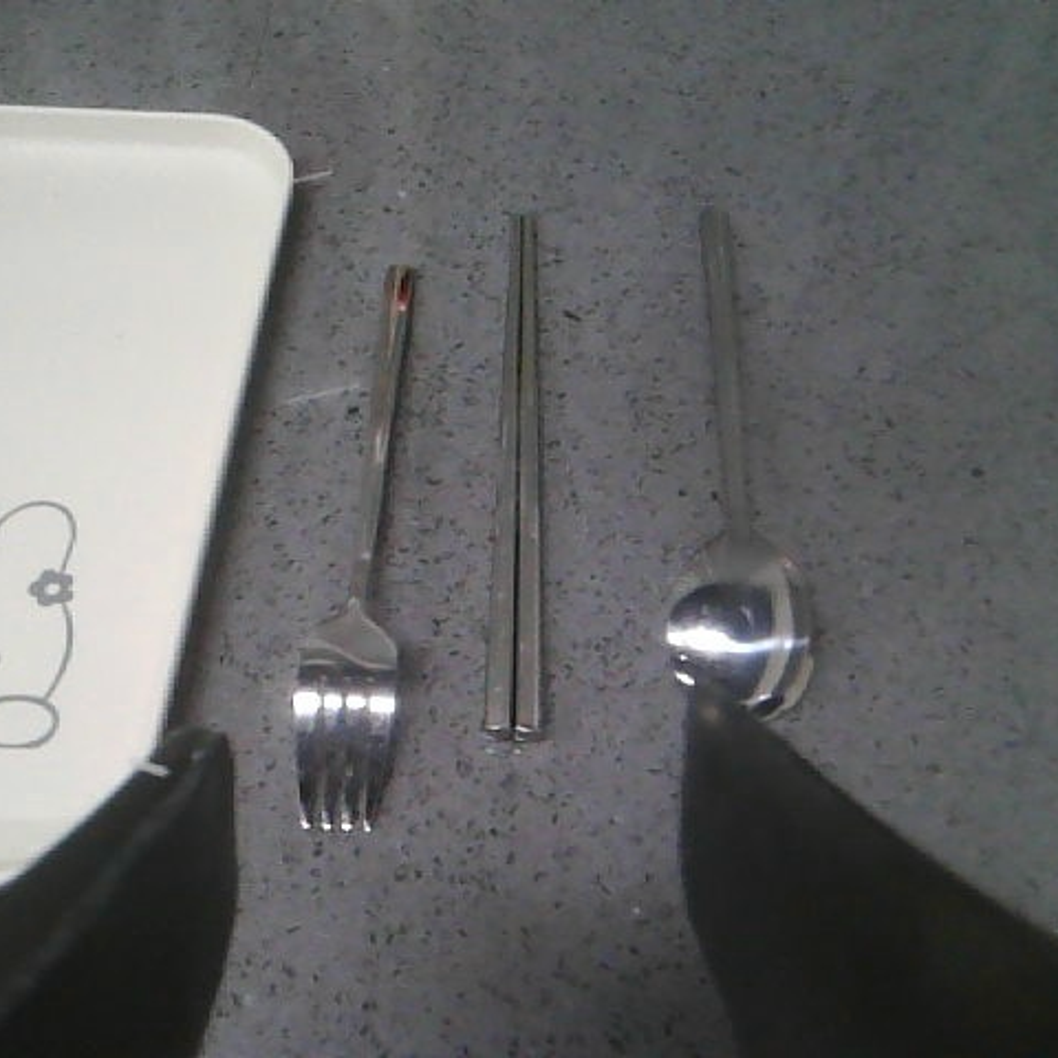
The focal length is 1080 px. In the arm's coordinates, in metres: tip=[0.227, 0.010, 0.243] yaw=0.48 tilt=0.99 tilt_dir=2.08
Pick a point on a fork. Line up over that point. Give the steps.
Fork: pixel (349, 662)
Where the gripper would land: (501, 1043)
Error right in the image ≈ -0.034 m
Error up in the image ≈ 0.086 m
Image right, in the arm's axes = (cos(yaw), sin(yaw)) = (cos(0.48), sin(0.48)) = (0.887, 0.462)
Image up, in the arm's axes = (-sin(yaw), cos(yaw)) = (-0.462, 0.887)
Move = error right × image right + error up × image up = -0.034 × (0.887, 0.462) + 0.086 × (-0.462, 0.887) = (-0.070, 0.061) m
Goal = tip + move = (0.227, 0.010) + (-0.070, 0.061) = (0.157, 0.071) m
Length of the move = √((-0.070)² + 0.061²) = 0.093 m
Lined up already (within 0.02 m)? 0.093 ≥ 0.02, so no
